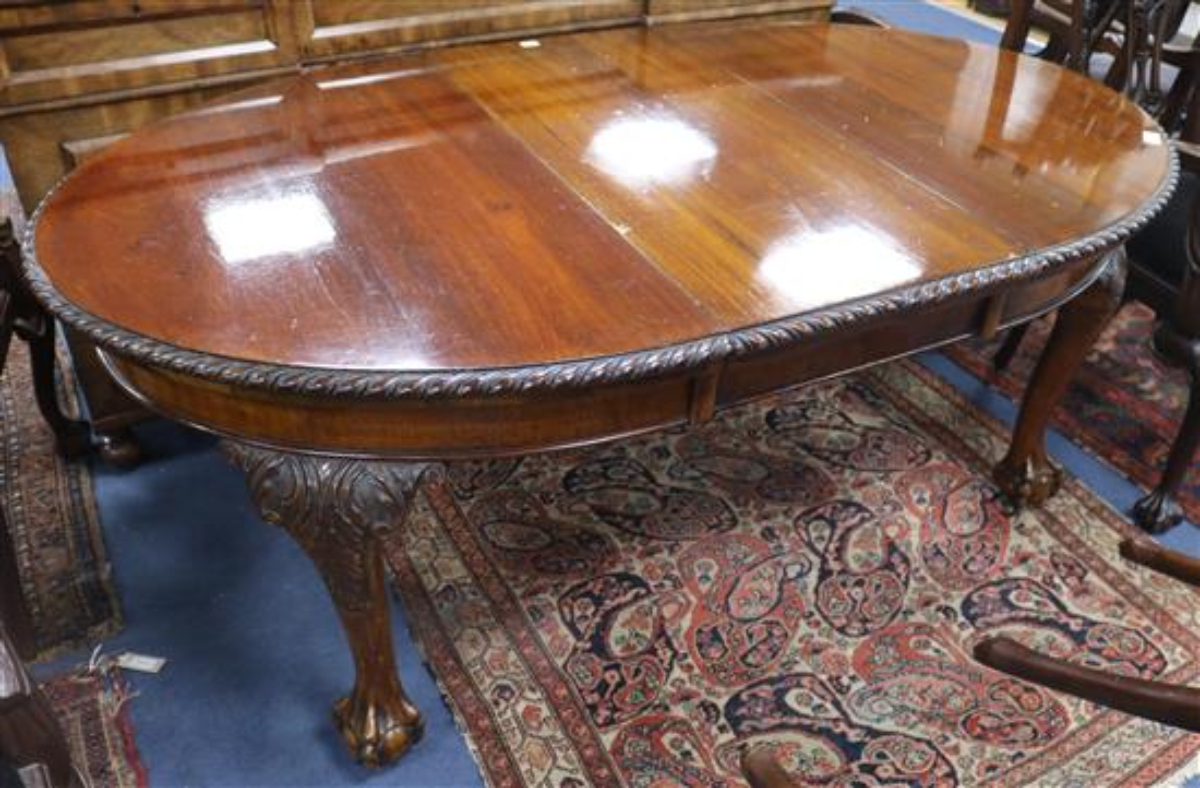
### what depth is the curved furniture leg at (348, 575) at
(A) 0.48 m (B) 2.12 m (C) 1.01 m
(B) 2.12 m

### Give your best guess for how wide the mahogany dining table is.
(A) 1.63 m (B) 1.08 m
(B) 1.08 m

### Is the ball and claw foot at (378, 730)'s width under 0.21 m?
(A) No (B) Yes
(B) Yes

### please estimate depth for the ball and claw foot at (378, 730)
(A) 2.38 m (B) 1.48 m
(A) 2.38 m

